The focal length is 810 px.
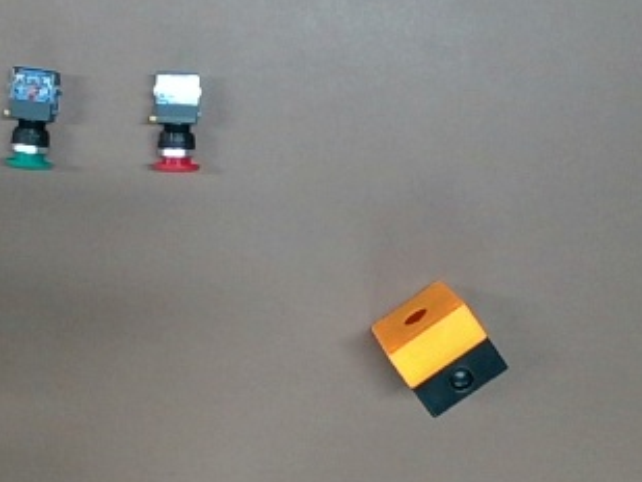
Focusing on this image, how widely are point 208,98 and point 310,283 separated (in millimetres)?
177

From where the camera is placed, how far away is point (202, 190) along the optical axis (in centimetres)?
65.9

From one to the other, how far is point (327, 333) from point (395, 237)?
10.1 cm

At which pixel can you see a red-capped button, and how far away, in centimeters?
(173,119), 61.8 centimeters

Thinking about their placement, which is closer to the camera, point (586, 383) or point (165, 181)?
point (165, 181)

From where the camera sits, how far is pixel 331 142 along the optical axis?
66.5cm

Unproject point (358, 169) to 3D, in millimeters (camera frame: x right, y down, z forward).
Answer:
(29, -60, 672)

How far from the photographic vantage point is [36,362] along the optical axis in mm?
671

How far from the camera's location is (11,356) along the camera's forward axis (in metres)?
0.667

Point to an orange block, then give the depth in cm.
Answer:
(439, 347), 63.4 cm

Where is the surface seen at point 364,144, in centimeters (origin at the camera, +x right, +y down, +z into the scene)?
(3.4, -8.0, 66.9)

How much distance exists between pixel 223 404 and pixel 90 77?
300 millimetres

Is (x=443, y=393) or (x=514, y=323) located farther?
(x=514, y=323)

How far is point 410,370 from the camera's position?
0.635 metres

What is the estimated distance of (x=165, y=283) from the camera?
672mm

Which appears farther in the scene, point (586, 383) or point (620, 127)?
point (586, 383)

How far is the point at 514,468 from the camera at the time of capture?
2.452 feet

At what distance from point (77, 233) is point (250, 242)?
144 mm

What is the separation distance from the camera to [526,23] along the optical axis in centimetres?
66.4

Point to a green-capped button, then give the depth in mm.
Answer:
[28, 115], 599 mm
